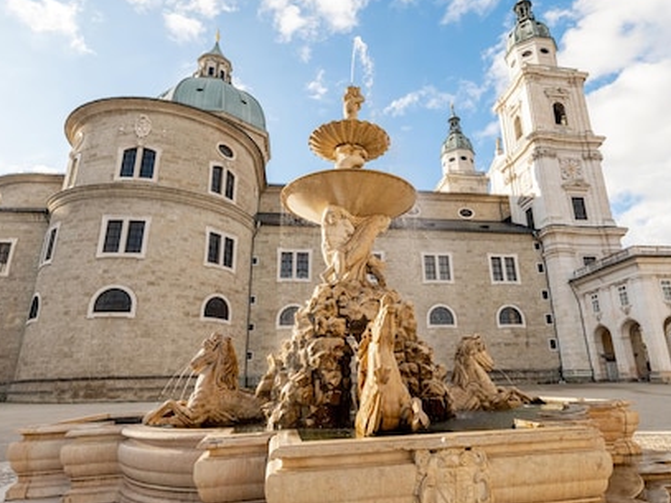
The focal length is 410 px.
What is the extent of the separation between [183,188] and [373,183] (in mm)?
16928

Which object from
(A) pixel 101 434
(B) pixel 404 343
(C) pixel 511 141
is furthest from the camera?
(C) pixel 511 141

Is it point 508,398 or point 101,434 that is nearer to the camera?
point 101,434

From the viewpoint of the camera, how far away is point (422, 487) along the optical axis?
3.02 m

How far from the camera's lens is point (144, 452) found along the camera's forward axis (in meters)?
4.45

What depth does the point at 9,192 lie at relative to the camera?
27376 millimetres

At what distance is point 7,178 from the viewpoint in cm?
2738

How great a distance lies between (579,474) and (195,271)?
20.2 meters

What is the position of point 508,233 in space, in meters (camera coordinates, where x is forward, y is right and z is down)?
(28.40, 12.34, -1.32)

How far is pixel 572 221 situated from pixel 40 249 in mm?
33270

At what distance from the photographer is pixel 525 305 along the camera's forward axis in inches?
1066

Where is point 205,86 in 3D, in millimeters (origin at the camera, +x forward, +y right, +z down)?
(32558, -10007, -12891)

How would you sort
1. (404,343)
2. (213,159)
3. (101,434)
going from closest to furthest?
(101,434) → (404,343) → (213,159)

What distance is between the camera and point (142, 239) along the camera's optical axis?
20604 mm

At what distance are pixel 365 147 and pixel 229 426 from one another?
5680 millimetres

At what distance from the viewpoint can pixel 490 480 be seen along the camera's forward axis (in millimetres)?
3085

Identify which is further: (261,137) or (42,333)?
(261,137)

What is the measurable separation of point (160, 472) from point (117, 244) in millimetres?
18326

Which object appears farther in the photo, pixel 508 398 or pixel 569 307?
pixel 569 307

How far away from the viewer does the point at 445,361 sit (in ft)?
81.3

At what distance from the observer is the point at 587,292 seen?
2595cm

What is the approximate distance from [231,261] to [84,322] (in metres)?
7.28

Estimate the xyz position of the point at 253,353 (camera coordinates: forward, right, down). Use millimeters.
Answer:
(23470, -4479, 5639)
